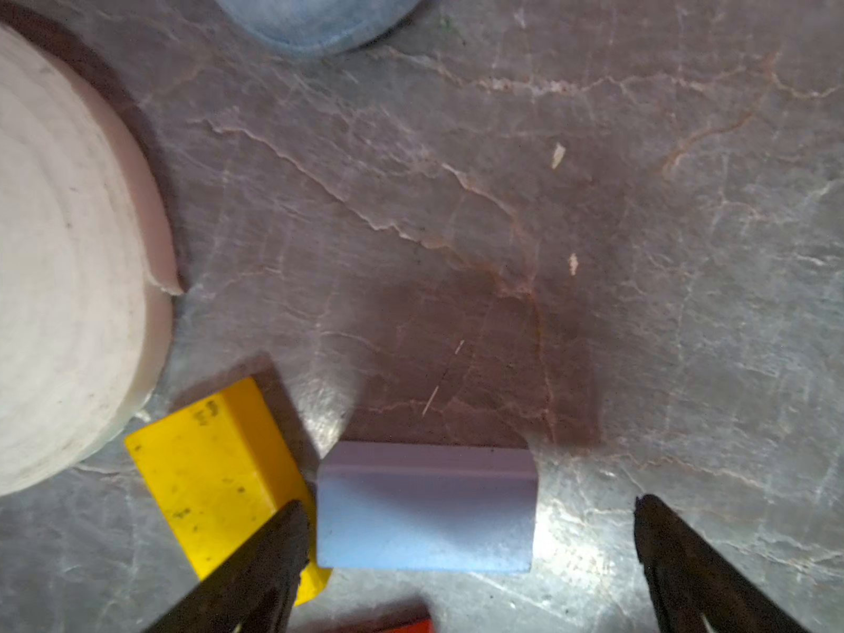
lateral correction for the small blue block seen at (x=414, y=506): left
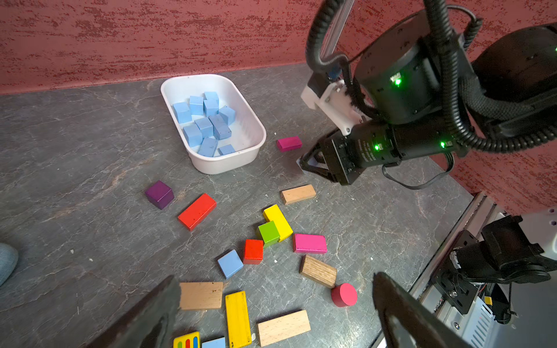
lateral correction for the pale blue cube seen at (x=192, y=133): left
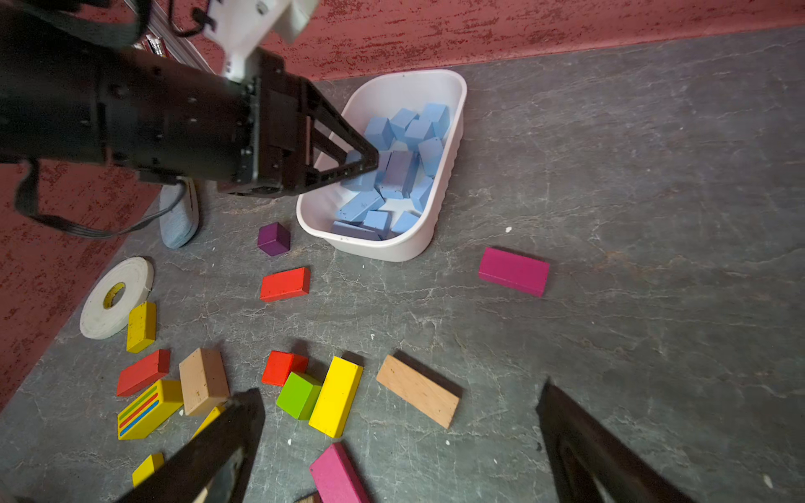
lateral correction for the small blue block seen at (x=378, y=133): left
